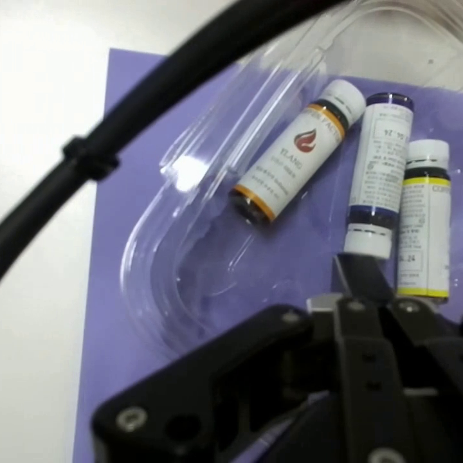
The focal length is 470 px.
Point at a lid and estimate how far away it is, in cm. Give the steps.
Position in the image: (427, 155)
Endpoints: (408, 154), (449, 154)
Span in pixels = 449 − 408 = 41 px
Real span ≈ 2.0 cm
Depth = focal length × real span ÷ span in pixels = 470 × 2.0 ÷ 41 = 22.9 cm
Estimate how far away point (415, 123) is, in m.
0.250
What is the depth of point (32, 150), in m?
0.212
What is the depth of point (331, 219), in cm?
23.5
